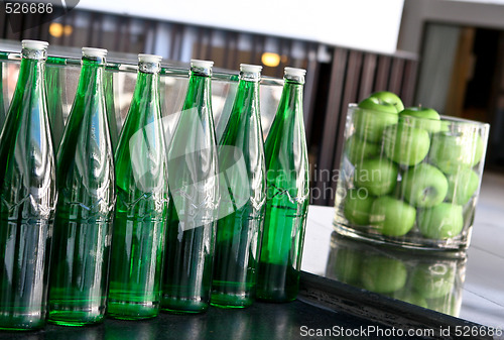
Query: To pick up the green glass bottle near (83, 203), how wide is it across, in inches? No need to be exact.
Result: approximately 2 inches
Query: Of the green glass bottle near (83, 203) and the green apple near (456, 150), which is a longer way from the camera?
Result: the green apple
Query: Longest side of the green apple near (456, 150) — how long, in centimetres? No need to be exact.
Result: approximately 8 centimetres
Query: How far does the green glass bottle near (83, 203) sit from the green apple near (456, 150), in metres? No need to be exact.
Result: approximately 0.68 metres
